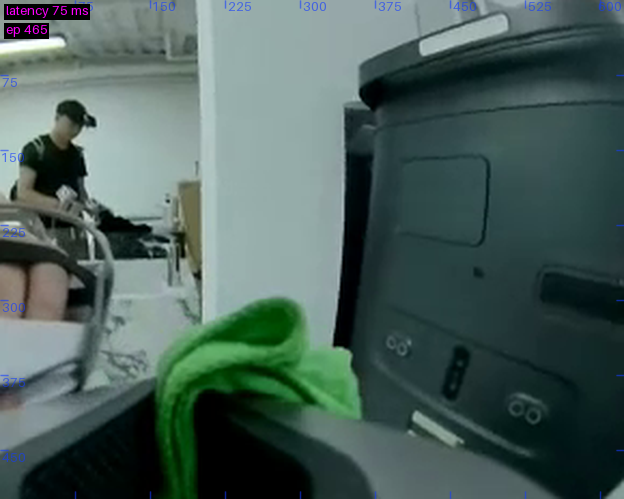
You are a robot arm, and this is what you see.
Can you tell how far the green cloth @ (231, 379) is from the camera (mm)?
94
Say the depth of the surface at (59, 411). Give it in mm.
60
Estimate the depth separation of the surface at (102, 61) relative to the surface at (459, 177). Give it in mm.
2308
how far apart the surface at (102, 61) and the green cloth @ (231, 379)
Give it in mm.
4133
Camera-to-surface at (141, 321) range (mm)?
767
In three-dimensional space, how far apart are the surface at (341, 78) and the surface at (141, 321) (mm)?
742
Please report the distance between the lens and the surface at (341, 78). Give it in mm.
571
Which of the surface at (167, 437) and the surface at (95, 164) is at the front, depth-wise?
surface at (167, 437)
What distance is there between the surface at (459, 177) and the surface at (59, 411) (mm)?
522
